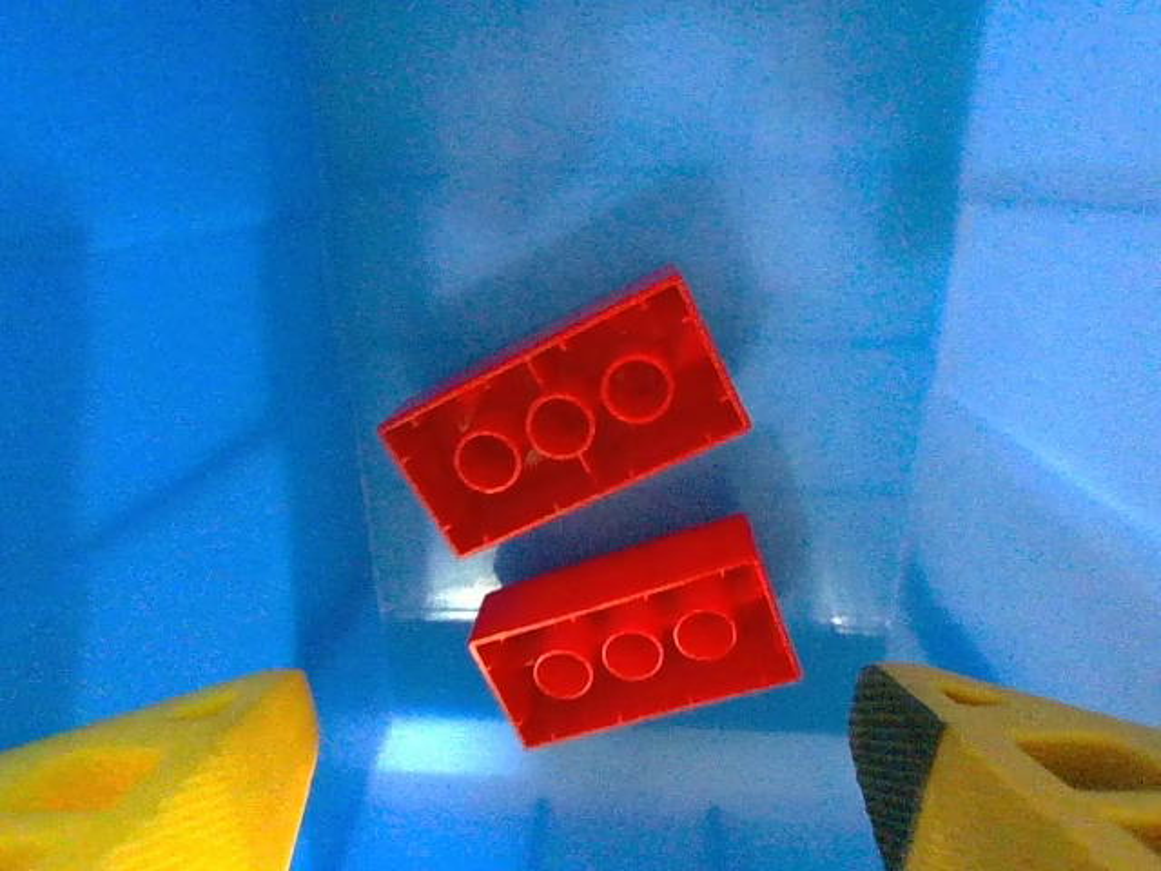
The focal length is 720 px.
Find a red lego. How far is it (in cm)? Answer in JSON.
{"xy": [659, 626], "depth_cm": 15.1}
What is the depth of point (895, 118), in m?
0.130
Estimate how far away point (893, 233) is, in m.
0.137
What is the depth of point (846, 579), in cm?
16.5
